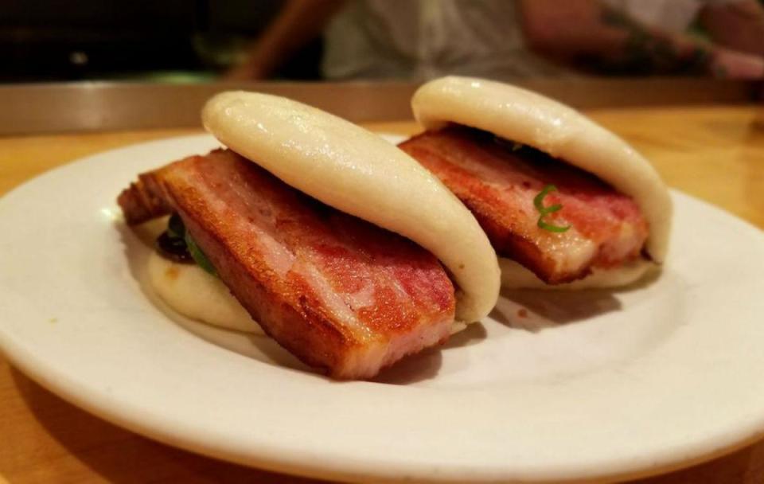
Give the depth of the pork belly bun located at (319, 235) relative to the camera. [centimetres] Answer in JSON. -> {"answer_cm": 29.0}
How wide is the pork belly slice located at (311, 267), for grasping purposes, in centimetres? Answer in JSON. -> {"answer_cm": 3.6}
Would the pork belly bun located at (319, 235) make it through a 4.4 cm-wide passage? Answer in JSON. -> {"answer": false}
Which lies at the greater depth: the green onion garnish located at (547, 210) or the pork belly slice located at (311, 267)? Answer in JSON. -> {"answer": "green onion garnish"}
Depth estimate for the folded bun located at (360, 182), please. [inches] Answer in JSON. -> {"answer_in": 11.0}
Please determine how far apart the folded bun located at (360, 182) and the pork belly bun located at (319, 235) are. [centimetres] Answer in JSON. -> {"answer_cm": 2.1}
